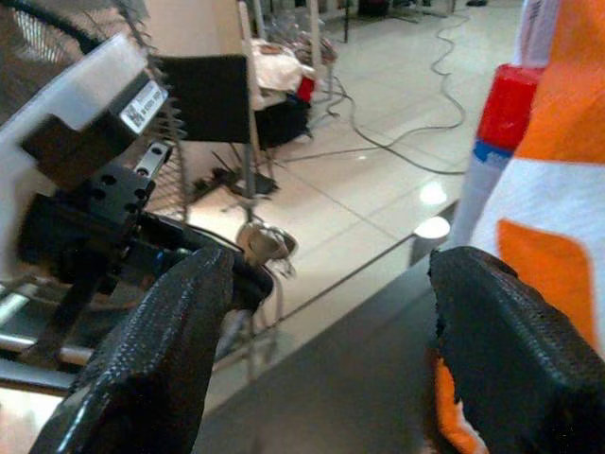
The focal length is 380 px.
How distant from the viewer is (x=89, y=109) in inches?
4.59

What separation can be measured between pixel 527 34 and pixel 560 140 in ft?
0.291

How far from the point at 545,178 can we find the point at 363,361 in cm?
23.6

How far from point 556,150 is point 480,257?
0.104m

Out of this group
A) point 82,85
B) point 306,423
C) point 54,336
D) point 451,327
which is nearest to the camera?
point 451,327

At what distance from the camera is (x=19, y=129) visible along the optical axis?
11.1 cm

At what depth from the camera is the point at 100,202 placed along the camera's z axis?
15.5 centimetres

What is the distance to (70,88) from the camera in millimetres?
112

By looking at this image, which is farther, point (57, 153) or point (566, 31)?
point (566, 31)

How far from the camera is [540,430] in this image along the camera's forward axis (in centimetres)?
6.1

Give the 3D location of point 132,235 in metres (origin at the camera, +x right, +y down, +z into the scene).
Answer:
(-0.077, 0.006, 0.175)

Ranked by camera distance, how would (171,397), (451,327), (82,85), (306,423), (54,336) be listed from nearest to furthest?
(171,397) → (451,327) → (82,85) → (54,336) → (306,423)

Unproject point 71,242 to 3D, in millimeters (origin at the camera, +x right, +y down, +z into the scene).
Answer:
(-90, 7, 150)

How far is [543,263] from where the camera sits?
17.2cm

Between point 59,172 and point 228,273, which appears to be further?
point 59,172

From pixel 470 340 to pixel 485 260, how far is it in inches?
0.74

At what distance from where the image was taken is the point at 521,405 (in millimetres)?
65

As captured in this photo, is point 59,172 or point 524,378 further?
point 59,172

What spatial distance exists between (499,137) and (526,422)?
28.2cm

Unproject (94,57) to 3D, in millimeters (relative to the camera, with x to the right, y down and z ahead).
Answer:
(-64, -52, 119)

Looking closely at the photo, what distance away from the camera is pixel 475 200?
13.82 inches

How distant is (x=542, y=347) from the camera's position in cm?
6.2

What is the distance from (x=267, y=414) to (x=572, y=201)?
27.0cm
